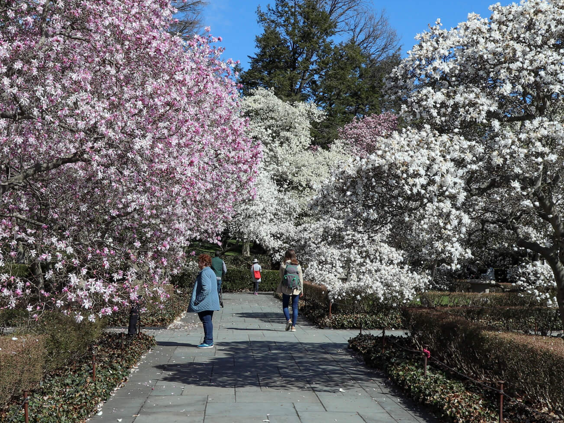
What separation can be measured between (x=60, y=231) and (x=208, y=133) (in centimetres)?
373

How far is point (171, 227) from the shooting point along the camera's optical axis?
1190cm

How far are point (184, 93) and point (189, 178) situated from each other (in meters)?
1.39

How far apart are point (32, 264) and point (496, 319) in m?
10.5

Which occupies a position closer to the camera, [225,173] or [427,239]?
[427,239]

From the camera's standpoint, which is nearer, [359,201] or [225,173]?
[359,201]

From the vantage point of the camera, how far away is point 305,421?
773 centimetres

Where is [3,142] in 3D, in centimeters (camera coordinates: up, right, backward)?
(96, -389, -950)

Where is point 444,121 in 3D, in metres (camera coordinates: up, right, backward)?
(1.31, 2.36, -9.83)

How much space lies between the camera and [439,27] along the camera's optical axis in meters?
10.3

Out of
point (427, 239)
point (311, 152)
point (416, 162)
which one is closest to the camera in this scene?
point (416, 162)

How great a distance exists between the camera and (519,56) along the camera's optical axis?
912 centimetres

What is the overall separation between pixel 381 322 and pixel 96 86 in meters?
10.2

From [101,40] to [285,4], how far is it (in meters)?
40.0

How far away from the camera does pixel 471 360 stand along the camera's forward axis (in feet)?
31.5

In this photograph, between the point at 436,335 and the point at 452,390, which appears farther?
the point at 436,335

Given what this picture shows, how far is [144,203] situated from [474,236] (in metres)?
5.42

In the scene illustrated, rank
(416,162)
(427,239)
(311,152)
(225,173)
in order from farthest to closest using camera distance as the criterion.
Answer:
(311,152) > (225,173) > (427,239) > (416,162)

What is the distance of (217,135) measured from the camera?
1410 centimetres

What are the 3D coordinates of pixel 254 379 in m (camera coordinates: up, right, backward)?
(-2.49, -0.41, -10.27)

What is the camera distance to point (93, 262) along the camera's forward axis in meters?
9.89

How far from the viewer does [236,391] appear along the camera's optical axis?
932 cm

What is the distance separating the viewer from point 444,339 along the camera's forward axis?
10615mm
